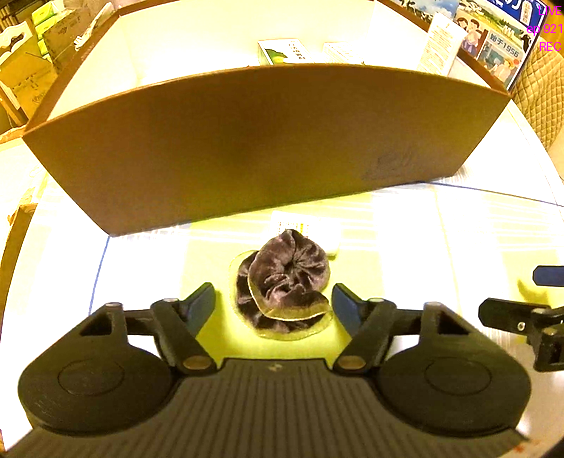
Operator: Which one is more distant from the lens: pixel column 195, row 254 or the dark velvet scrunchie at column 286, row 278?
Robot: Pixel column 195, row 254, I'd say.
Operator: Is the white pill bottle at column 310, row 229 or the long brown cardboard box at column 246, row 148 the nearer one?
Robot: It's the long brown cardboard box.
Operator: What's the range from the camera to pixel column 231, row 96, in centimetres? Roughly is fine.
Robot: Estimated at 11 cm.
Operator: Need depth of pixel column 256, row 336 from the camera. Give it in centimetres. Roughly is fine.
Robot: Roughly 16 cm from the viewpoint.
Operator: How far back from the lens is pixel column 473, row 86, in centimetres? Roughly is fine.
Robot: I'd say 12 cm.
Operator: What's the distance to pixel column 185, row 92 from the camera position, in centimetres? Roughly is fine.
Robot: Roughly 10 cm.
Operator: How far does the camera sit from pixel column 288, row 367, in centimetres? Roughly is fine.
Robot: It's 6 cm away.
